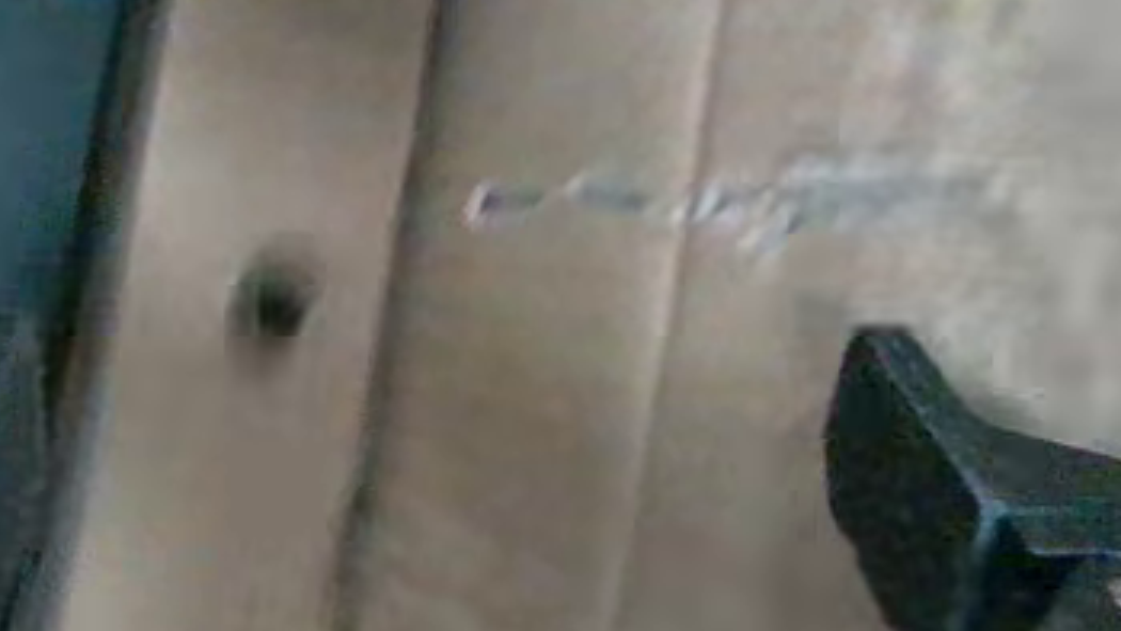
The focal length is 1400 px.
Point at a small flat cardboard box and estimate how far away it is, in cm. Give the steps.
Location: (248, 443)
Edge pixels: (103, 292), (378, 338)
Apparent size = sqrt((378 - 103)^2 + (338 - 292)^2) = 279 px
True size: about 5.4 cm
Depth = focal length * true size / apparent size = 1400 * 5.4 / 279 = 27.1 cm
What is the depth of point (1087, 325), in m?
0.140
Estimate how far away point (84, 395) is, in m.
0.269
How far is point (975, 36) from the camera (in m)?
0.157
